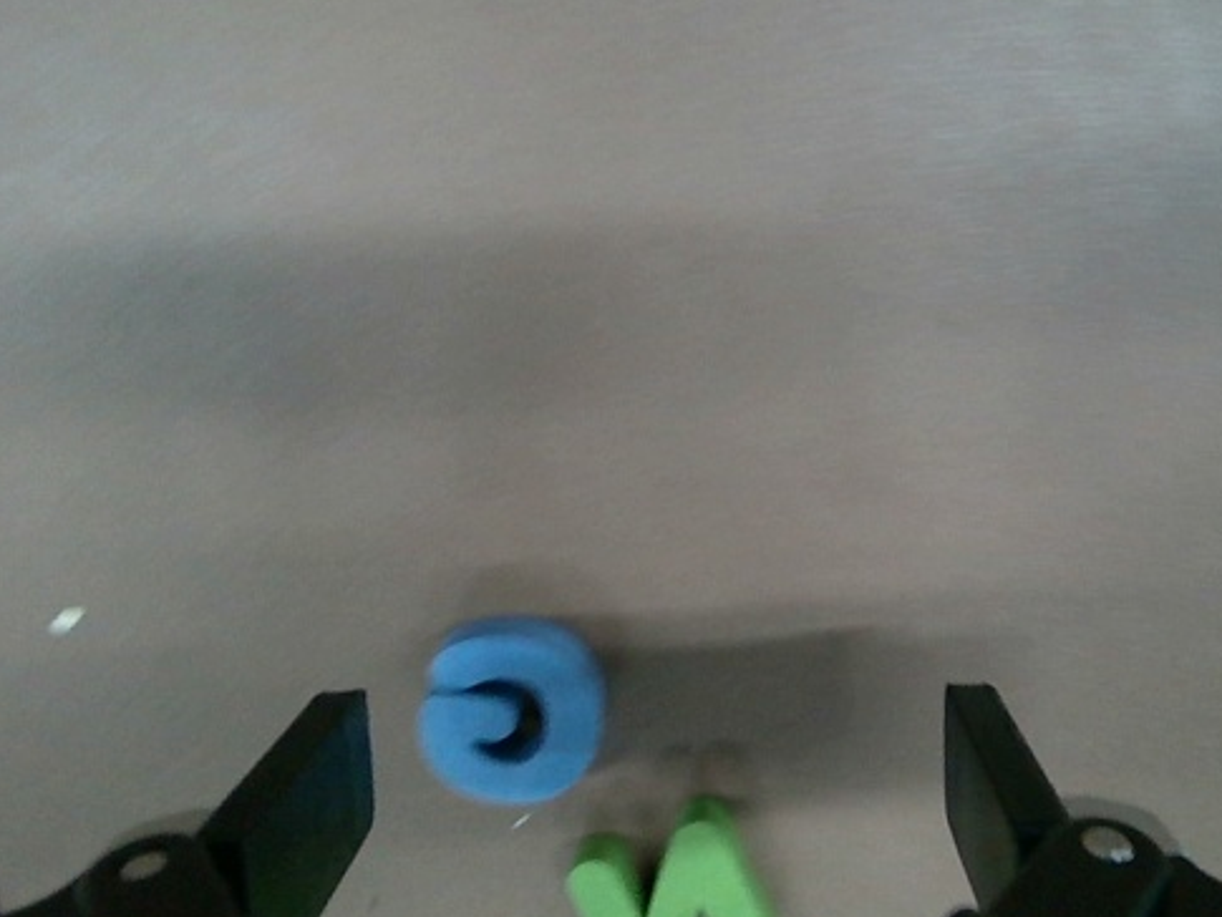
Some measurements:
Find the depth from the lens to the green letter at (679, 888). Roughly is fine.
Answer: 17 cm.
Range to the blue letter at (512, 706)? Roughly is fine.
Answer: The blue letter at (512, 706) sits about 17 cm away.
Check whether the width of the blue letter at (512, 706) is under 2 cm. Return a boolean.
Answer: false
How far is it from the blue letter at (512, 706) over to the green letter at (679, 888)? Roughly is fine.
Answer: Best guess: 4 cm.
